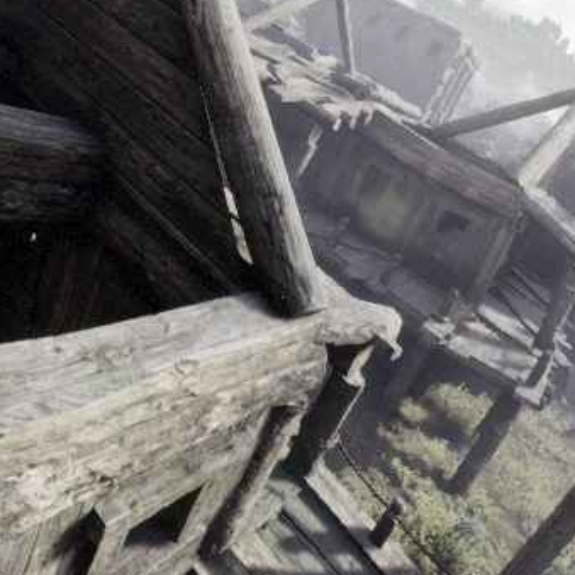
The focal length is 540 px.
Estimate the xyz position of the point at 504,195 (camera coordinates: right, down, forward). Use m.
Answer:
(5.30, -2.25, 12.77)

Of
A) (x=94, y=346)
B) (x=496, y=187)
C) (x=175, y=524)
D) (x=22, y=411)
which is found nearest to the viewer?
(x=22, y=411)

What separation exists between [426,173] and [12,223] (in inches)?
430

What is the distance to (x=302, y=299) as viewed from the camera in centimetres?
375

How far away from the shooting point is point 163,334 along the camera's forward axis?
3074mm

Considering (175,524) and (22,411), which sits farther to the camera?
(175,524)

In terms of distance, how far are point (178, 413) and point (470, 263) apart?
11.5 metres

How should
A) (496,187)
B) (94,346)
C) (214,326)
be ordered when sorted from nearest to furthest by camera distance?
(94,346) < (214,326) < (496,187)

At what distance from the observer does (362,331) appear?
5.01 metres

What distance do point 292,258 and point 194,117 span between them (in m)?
1.47

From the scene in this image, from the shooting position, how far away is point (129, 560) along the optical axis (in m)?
4.26

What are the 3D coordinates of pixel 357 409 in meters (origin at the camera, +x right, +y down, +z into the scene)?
(1.56, 2.65, 12.02)

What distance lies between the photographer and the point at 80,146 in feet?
15.3

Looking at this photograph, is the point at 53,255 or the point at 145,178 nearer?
the point at 145,178

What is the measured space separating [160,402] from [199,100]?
2.42m

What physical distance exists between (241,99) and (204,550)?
4152 mm

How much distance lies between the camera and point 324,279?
6.26 meters

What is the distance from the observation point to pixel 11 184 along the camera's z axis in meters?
4.40

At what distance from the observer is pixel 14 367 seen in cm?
242

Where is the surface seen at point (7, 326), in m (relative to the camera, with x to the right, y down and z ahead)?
(-3.25, 0.43, 6.62)

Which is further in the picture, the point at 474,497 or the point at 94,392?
the point at 474,497

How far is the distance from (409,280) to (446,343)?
7.33 feet

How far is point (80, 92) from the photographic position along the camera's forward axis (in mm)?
5035
